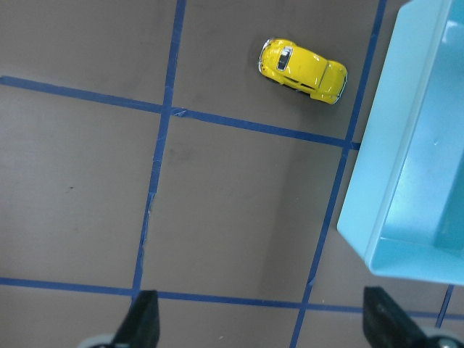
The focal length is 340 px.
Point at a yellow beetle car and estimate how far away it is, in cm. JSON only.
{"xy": [287, 63], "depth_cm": 37.6}
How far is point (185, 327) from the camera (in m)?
0.468
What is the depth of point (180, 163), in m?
0.414
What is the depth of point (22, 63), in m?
0.361
